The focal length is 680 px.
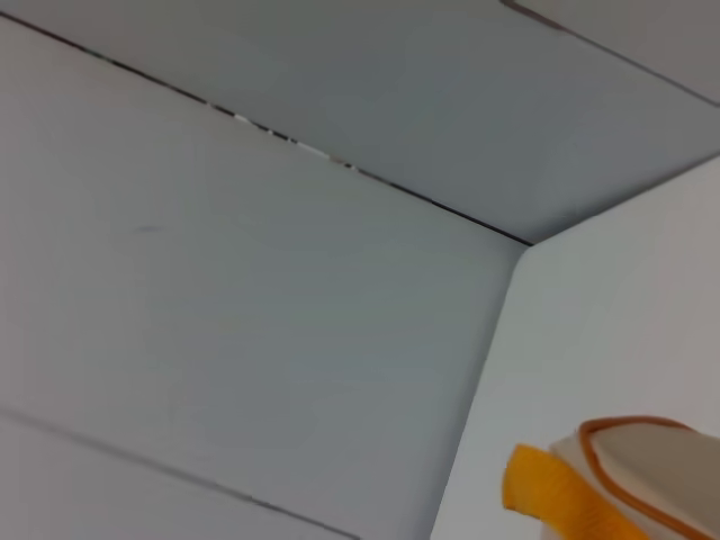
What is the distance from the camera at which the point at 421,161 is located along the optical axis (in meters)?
0.749

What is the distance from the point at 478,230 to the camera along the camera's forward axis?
0.870 meters

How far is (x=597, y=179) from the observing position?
64.6 cm

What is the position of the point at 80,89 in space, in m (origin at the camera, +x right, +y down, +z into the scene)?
(-0.331, -0.210, 0.793)

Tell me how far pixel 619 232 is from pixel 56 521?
24.85 inches

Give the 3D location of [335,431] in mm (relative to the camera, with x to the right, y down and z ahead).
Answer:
(-37, 185, 789)

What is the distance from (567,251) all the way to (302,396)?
0.338 meters

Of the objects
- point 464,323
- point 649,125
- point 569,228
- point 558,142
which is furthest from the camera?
point 464,323

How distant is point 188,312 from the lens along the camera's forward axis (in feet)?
2.540

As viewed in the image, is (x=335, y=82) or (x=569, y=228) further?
(x=569, y=228)

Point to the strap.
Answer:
[550, 488]

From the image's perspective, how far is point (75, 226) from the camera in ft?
2.510

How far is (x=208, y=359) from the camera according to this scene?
0.770 m

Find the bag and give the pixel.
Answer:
[664,461]

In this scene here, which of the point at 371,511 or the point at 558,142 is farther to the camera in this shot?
the point at 371,511

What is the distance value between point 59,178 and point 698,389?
2.206 feet

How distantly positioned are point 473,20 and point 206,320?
1.486 ft

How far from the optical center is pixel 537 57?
0.502 meters

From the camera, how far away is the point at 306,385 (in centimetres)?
79.0
